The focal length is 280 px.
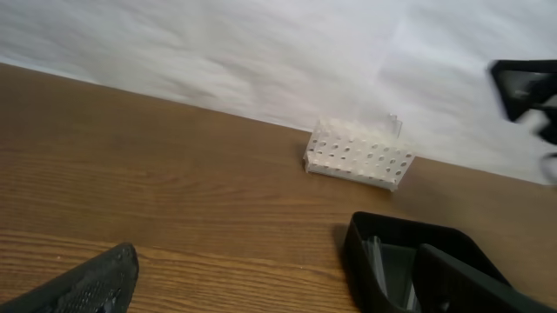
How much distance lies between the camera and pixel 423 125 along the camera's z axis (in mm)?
684

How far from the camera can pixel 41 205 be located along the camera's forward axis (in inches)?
11.85

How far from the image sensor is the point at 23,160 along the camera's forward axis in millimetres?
349

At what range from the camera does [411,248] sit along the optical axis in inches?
15.77

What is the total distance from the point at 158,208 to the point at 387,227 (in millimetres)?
298

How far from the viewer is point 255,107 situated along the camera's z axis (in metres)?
0.632

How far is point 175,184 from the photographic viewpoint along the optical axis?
1.275ft

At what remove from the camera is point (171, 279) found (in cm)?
26.9

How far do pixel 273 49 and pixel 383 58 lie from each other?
233 millimetres

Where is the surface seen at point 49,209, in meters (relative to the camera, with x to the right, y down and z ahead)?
(-0.239, 0.056, 0.299)

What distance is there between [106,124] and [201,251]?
0.301 metres

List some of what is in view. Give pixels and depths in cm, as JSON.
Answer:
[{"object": "rack", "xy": [359, 156], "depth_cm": 50.5}]

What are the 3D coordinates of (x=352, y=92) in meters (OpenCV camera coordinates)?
(0.180, -0.144, 0.627)

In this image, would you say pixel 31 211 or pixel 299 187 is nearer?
pixel 31 211

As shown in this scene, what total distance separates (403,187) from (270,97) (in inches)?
13.14

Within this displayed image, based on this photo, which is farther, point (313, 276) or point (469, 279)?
point (313, 276)

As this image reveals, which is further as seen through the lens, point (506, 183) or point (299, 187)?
point (506, 183)

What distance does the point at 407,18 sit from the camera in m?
0.555
